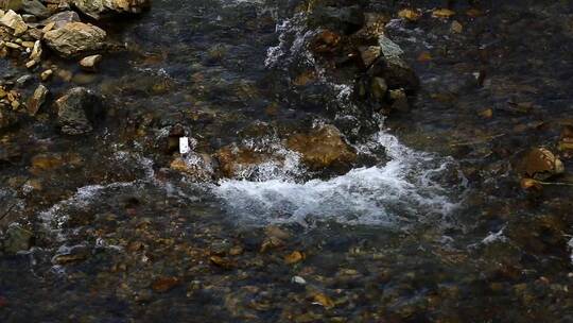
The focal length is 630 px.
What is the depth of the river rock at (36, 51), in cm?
1039.1
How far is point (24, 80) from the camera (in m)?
9.875
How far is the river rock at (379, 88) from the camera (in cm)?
939.1
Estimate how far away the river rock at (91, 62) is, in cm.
1019.5
